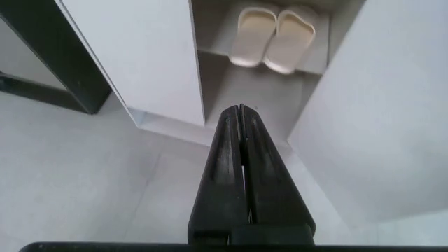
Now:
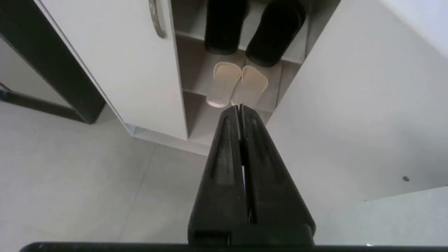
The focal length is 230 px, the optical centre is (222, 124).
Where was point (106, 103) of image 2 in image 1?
[111, 93]
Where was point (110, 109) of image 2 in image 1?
[116, 99]
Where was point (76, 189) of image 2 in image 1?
[71, 188]
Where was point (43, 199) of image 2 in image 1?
[33, 201]
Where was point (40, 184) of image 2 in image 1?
[32, 183]
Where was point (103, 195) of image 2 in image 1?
[102, 196]
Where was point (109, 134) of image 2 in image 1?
[113, 126]
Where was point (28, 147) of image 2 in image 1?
[24, 141]
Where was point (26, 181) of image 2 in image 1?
[17, 179]
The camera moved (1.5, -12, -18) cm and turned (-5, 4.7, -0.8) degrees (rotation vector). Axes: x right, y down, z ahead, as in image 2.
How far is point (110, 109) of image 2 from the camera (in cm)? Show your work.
Same point in image 1: (116, 99)
Lens distortion: small
With the camera's turn undone = (116, 99) rotated by (5, -4.7, 0.8) degrees = (91, 75)
Shift in y = 75 - 109 = -34 px
Pixels from centre = 75 - 124 = -49 px
Depth = (focal length × move down - pixels from centre × move ahead) / shift = (230 × (-12) - (-49) × (-18)) / (-34) = (-2760 - 882) / (-34) = -3642 / (-34) = 107.1 cm
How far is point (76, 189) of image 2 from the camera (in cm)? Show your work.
Same point in image 1: (71, 188)
Lens distortion: small
With the camera's turn undone = (71, 188) rotated by (5, -4.7, 0.8) degrees = (45, 168)
Shift in x = 45 - 76 = -31 px
Pixels from centre = 45 - 222 = -177 px
Depth = (focal length × move right - pixels from centre × move ahead) / shift = (230 × 1.5 - (-177) × (-18)) / (-31) = (345 - 3186) / (-31) = -2841 / (-31) = 91.6 cm
